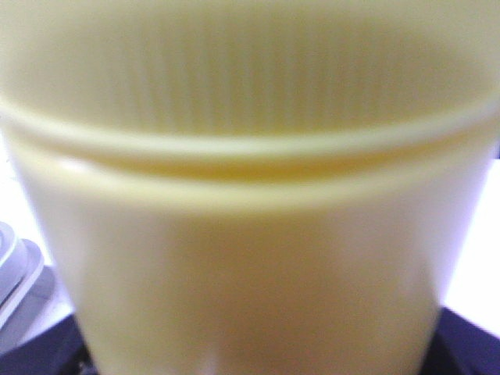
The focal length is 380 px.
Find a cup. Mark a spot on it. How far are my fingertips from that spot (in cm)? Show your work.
Where the fingertips would meet: pixel (257, 283), depth ≈ 11.7 cm
Cup: pixel (252, 175), depth ≈ 20.0 cm
Forward = object depth - fingertip depth = 20.0 - 11.7 = 8.3 cm
Right of the fingertips ≈ 0.0 cm
Down from the fingertips ≈ -3.4 cm
Distance = sqrt(forward^2 + right^2 + down^2) = sqrt(8.3^2 + 0.0^2 + (-3.4)^2) = 9.0 cm
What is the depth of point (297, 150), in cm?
20.4
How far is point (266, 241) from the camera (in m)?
0.155
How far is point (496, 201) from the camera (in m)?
0.257
